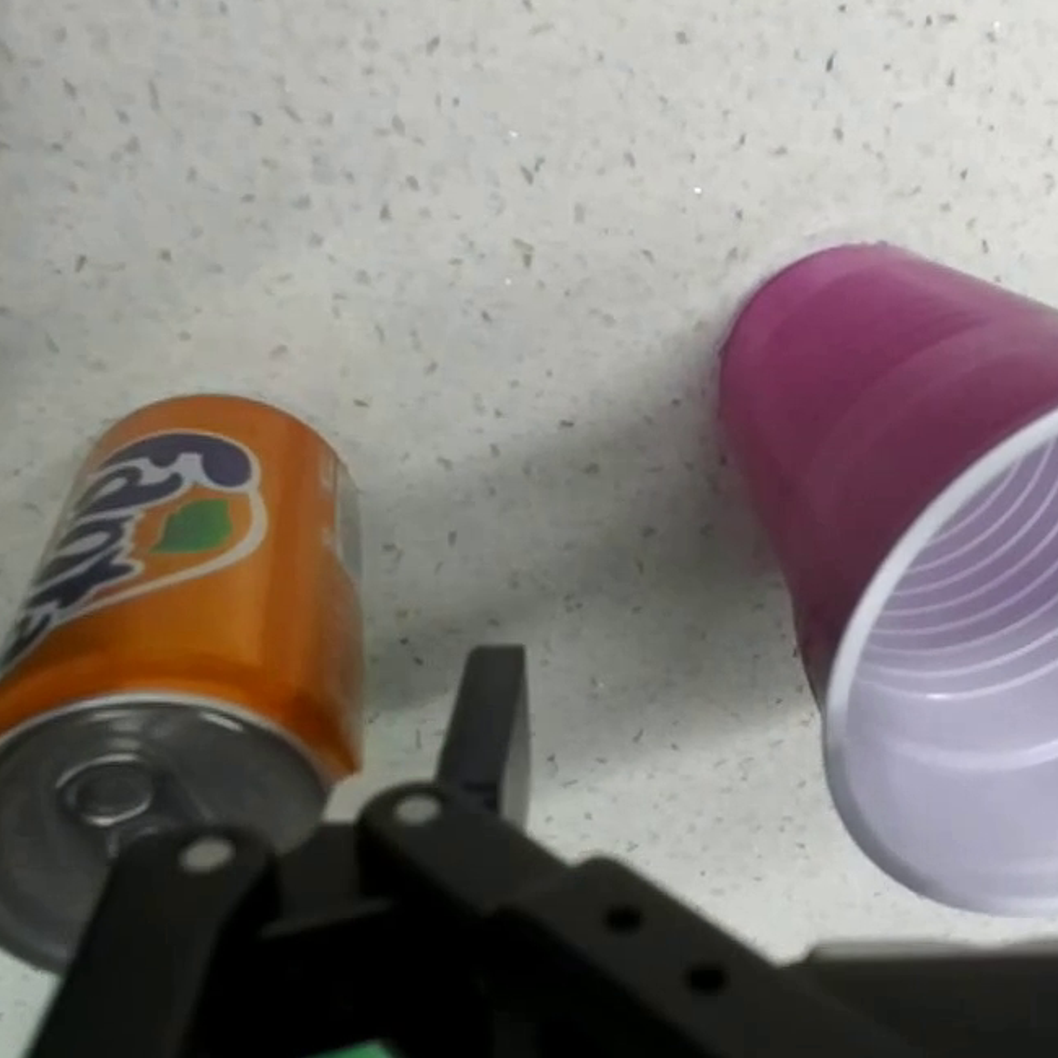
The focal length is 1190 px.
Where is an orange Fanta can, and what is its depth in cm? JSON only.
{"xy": [168, 710], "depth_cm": 15.8}
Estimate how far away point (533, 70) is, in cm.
22.1
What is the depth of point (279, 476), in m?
0.22
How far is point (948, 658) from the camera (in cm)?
22.2
